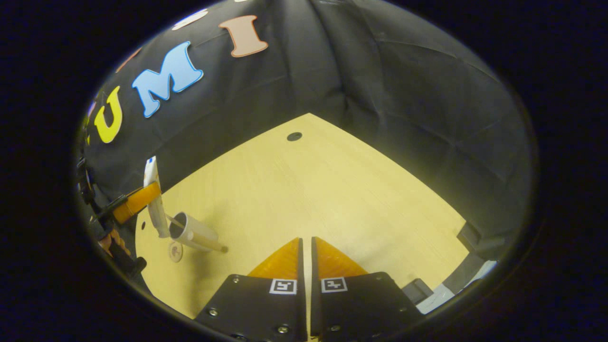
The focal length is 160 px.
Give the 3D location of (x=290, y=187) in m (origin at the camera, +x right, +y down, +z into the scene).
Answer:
(-0.034, 0.035, 0.373)

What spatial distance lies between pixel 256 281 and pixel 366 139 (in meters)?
0.72

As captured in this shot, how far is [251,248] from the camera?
10.80 inches

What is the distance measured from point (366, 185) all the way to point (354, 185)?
0.092 feet

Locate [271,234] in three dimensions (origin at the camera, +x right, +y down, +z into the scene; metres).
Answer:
(-0.070, 0.142, 0.292)

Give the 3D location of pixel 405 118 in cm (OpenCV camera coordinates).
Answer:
(34.8, -22.0, 40.7)

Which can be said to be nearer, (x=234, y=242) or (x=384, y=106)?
(x=234, y=242)

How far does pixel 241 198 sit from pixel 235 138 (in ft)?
1.36

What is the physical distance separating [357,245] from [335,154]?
28.0cm

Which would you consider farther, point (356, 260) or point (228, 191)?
point (228, 191)

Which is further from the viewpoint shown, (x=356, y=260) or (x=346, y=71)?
(x=346, y=71)

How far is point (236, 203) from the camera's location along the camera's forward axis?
378mm

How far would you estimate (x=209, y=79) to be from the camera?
41.3 centimetres

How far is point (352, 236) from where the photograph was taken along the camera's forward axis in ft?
0.81

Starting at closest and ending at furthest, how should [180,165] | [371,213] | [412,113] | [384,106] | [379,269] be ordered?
[379,269] → [371,213] → [412,113] → [384,106] → [180,165]

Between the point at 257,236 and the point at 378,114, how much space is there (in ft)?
2.03

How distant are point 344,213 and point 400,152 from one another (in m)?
0.41

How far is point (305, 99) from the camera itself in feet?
2.27

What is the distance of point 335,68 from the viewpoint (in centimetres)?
54.6

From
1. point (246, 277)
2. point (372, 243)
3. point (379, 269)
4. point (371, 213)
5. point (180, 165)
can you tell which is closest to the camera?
point (246, 277)

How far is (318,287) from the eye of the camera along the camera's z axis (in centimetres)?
6.5

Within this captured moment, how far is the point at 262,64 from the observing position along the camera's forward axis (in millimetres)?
488

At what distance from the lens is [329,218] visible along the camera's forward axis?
0.29 meters
